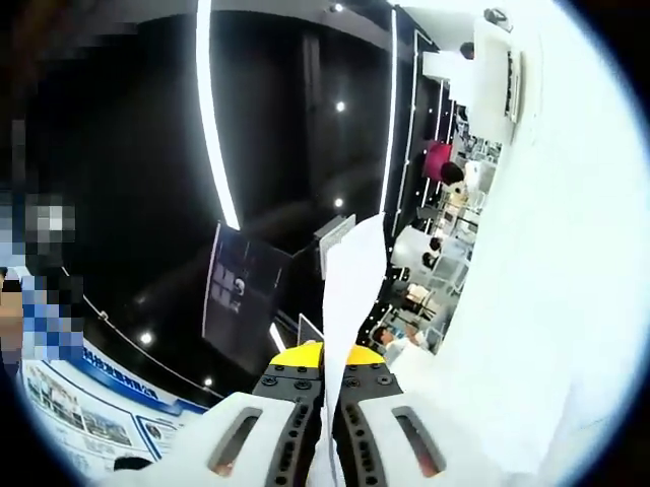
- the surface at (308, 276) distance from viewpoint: 3.6 metres
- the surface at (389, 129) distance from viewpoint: 3.5 metres
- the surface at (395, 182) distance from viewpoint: 4.6 metres
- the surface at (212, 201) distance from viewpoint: 1.9 metres
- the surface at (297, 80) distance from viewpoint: 2.0 metres
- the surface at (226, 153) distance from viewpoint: 1.9 metres
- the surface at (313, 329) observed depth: 0.6 metres
